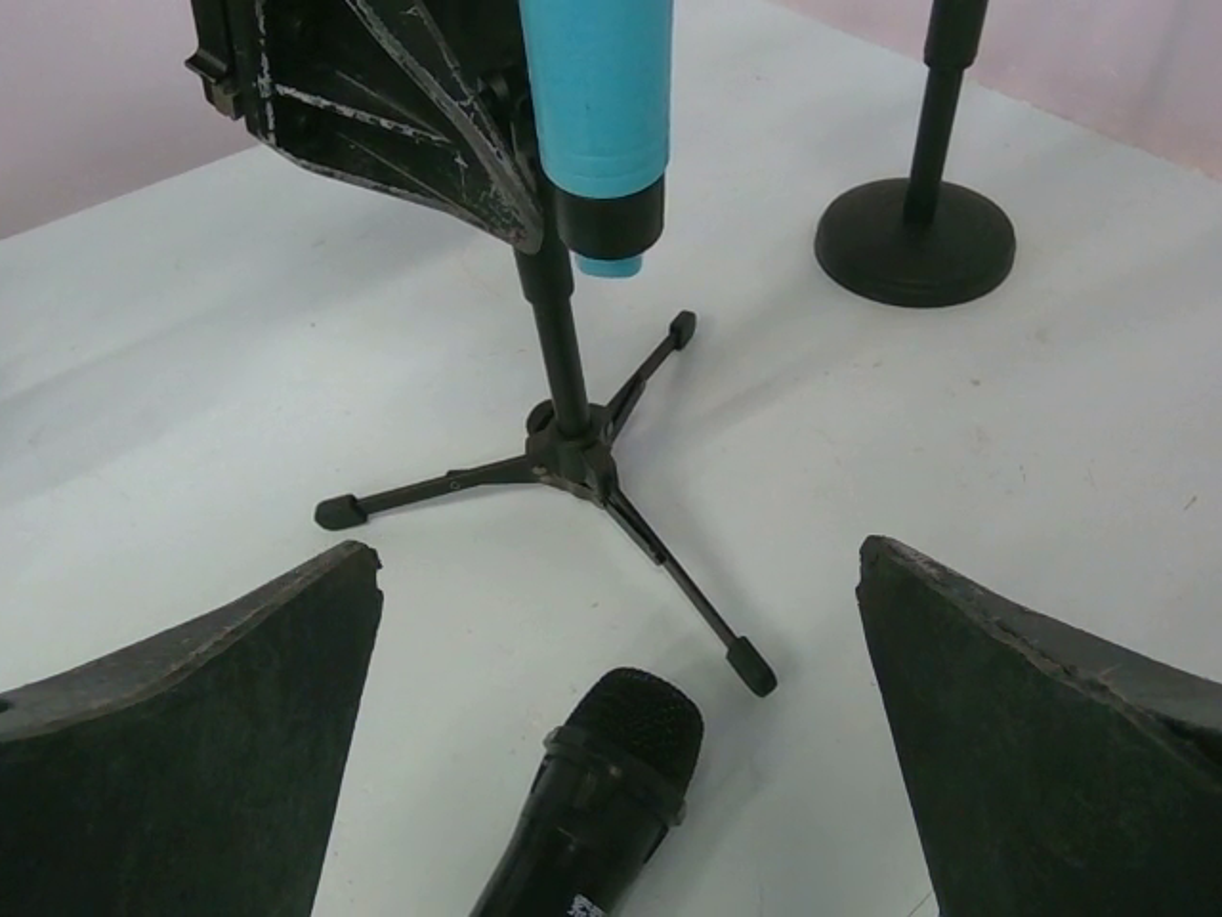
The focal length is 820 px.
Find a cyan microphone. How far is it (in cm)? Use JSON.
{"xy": [598, 42], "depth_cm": 16.6}
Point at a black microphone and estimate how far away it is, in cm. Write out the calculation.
Pixel: (604, 807)
Edges: (534, 783), (662, 838)
Span in pixels = sqrt((662 - 534)^2 + (838 - 783)^2) = 139 px
Real span: about 4.3 cm
Distance from the camera = focal length * real span / span in pixels = 820 * 4.3 / 139 = 25.4 cm
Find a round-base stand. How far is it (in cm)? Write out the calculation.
Pixel: (907, 266)
Edges: (818, 233), (1014, 255)
Span in pixels = sqrt((1014 - 818)^2 + (255 - 233)^2) = 197 px
Real span: about 10.6 cm
Distance from the camera = focal length * real span / span in pixels = 820 * 10.6 / 197 = 44.1 cm
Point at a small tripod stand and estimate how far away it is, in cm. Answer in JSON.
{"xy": [564, 459], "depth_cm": 33.9}
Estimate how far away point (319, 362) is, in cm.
46.1
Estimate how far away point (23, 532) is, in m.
0.397
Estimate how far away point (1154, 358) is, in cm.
40.1
